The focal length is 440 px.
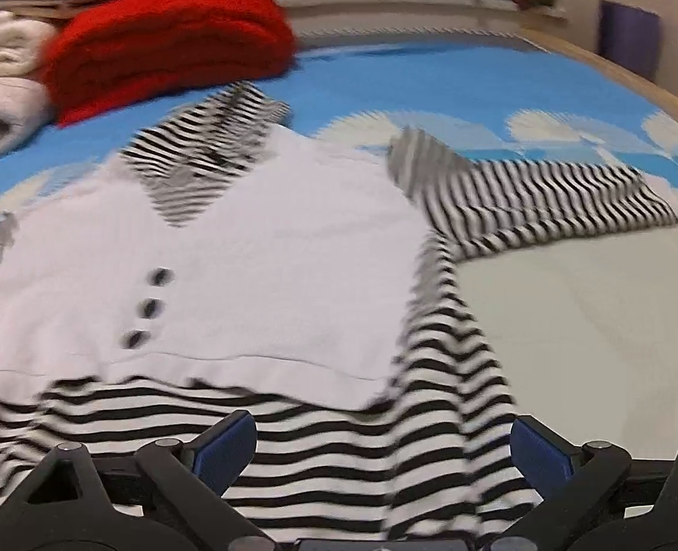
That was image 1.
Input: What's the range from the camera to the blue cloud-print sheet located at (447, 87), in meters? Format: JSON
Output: {"result_m": 0.851}
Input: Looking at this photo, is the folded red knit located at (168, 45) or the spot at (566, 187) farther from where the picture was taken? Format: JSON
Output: {"result": "folded red knit located at (168, 45)"}
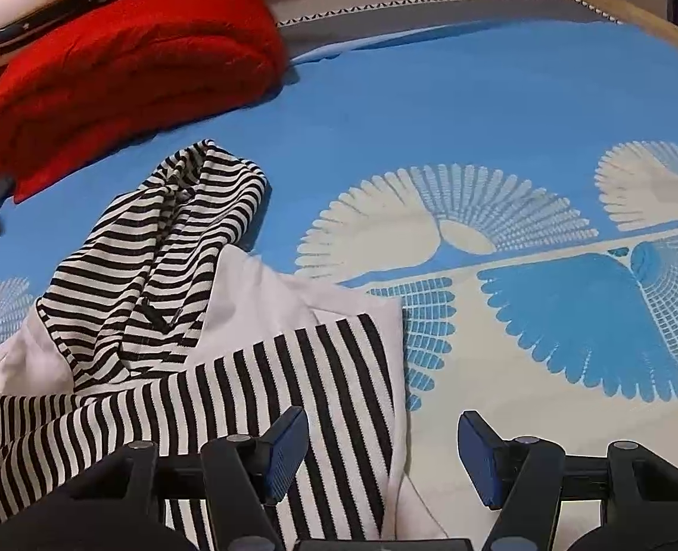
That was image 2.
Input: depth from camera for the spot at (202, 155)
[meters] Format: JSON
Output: {"result_m": 0.538}
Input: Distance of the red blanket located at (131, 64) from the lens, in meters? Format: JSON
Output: {"result_m": 0.586}
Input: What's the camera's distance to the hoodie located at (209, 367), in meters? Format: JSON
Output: {"result_m": 0.306}
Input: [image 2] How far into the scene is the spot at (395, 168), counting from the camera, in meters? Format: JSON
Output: {"result_m": 0.485}
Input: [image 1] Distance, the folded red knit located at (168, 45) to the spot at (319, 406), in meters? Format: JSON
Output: {"result_m": 0.871}
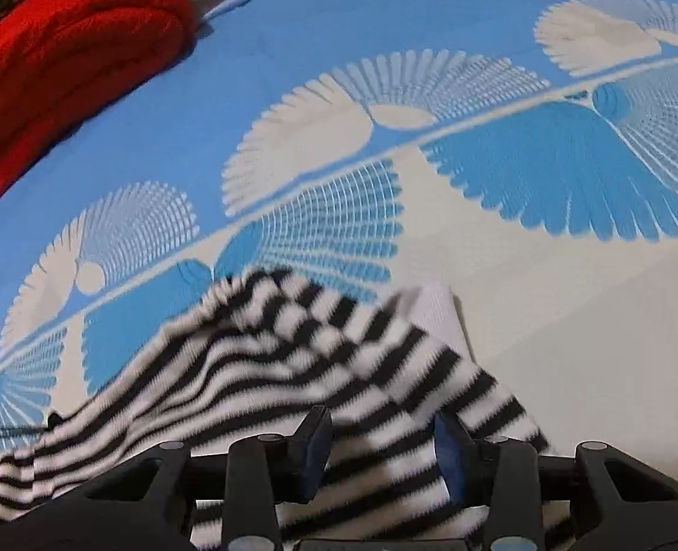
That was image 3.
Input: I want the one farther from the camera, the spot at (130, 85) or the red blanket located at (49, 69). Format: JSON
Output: {"result": "spot at (130, 85)"}
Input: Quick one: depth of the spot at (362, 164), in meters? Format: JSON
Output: {"result_m": 0.309}
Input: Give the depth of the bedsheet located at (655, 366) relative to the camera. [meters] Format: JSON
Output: {"result_m": 0.162}
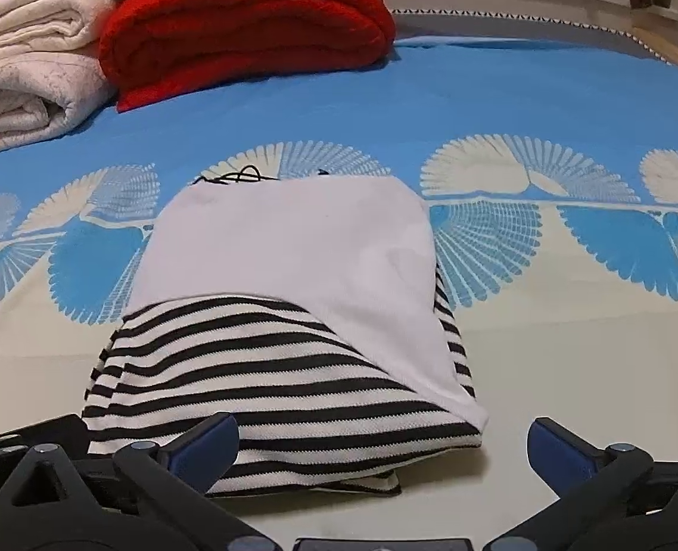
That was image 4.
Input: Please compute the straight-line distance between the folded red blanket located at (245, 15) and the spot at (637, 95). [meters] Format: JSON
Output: {"result_m": 0.769}
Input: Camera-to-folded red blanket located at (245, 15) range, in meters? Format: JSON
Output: {"result_m": 0.702}
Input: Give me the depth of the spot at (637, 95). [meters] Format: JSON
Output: {"result_m": 0.691}
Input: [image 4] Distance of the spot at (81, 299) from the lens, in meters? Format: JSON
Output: {"result_m": 0.432}
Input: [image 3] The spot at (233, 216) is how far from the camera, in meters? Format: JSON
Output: {"result_m": 0.322}
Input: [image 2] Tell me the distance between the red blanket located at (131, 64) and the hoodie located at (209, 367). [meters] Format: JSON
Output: {"result_m": 0.541}
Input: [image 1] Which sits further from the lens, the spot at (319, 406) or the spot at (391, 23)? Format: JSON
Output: {"result": "spot at (391, 23)"}
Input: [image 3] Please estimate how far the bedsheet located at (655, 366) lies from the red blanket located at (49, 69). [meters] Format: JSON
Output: {"result_m": 0.794}
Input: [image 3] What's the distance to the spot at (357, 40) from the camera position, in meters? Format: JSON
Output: {"result_m": 0.454}
